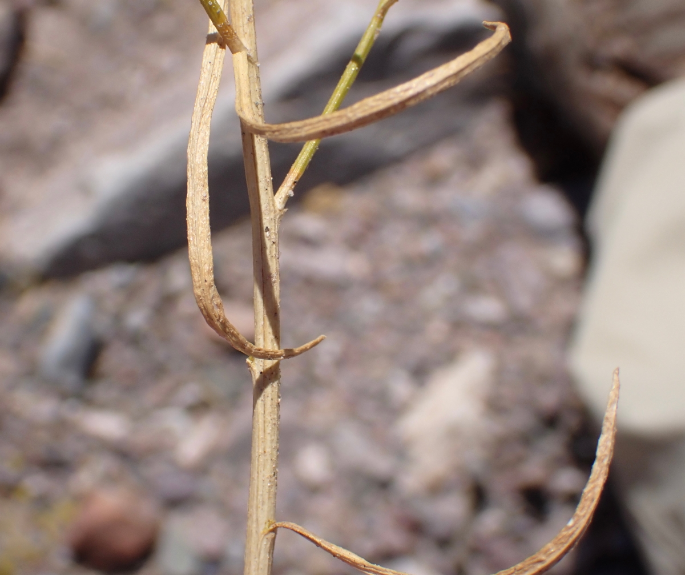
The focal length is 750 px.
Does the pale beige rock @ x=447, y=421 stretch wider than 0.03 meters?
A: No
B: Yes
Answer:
A
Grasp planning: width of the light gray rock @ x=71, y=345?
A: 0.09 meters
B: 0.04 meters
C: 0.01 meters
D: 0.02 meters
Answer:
C
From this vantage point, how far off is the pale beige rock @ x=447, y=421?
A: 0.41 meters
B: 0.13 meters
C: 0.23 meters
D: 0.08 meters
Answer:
B
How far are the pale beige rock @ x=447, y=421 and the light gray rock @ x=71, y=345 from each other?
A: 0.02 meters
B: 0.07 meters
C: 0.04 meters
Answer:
B
